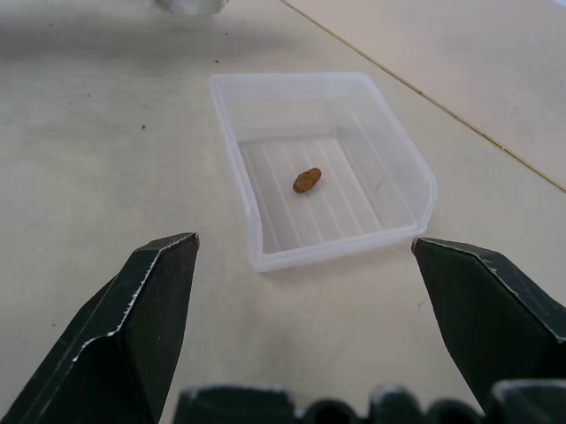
Query: When you look at this picture and think about how far things are from the camera, which would you say is nearer, the point at (459,296) or the point at (57,236)?
Result: point at (459,296)
Query: Report the depth value at the point at (245,283). (Unit: mm) Number only.
Result: 185
Query: Tell me the distance between the camera and the point at (441,246). (Unit: mm) Number only.
Result: 88
